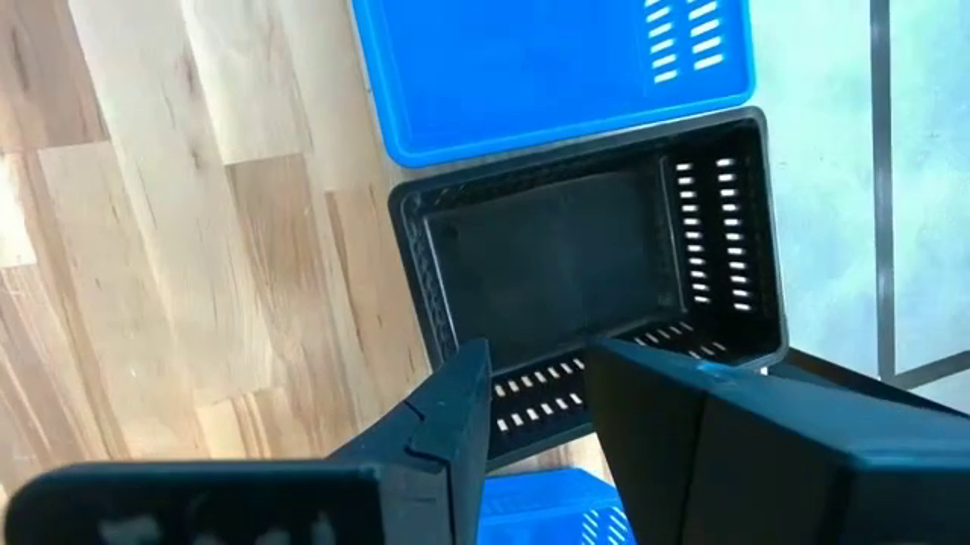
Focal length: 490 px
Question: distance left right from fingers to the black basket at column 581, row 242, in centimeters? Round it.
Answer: right: 4 cm

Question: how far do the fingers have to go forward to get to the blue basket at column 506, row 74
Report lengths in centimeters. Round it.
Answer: about 20 cm

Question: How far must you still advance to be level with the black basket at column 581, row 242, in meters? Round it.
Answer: about 0.17 m

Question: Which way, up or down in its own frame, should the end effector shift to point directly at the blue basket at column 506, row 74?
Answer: up

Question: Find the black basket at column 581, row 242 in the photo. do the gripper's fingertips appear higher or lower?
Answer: lower

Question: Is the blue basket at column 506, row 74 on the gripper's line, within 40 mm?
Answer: nope

